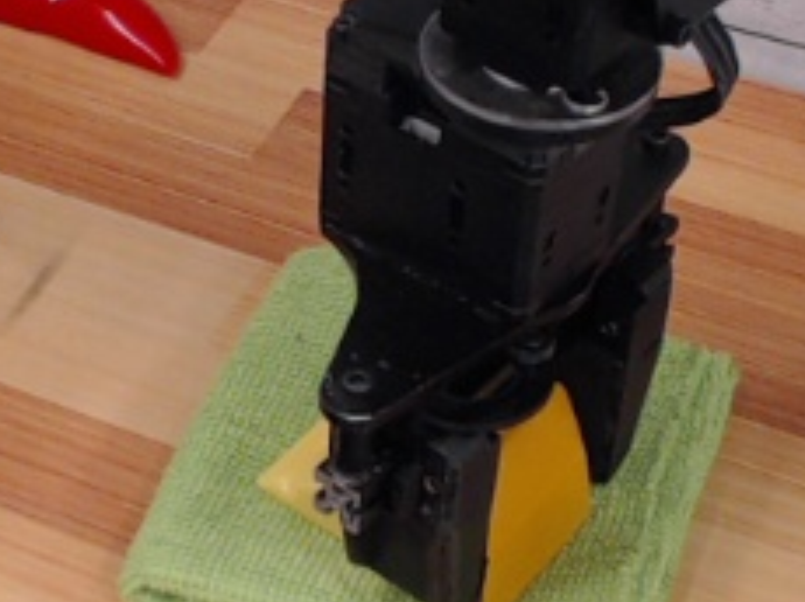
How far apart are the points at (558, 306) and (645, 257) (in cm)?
4.0
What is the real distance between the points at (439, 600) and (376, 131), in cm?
8.8
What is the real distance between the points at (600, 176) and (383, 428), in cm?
5.7
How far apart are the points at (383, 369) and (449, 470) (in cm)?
2.2
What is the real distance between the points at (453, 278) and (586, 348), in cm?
5.8
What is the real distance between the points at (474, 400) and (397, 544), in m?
0.04
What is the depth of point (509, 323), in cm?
36.7
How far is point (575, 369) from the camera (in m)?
0.42
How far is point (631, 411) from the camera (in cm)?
42.1
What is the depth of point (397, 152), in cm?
36.7
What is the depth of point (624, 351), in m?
0.41
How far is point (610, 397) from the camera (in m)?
0.42
